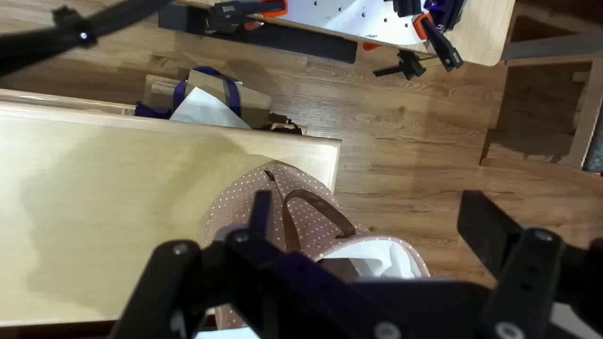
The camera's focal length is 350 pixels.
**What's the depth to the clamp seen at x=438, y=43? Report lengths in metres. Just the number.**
0.59

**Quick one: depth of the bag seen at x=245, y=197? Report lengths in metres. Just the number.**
0.75

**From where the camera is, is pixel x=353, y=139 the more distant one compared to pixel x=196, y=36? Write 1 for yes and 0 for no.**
1

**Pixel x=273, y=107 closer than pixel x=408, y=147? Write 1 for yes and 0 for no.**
1

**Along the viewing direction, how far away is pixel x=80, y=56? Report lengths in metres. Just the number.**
1.20

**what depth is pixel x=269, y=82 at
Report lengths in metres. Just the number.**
1.40

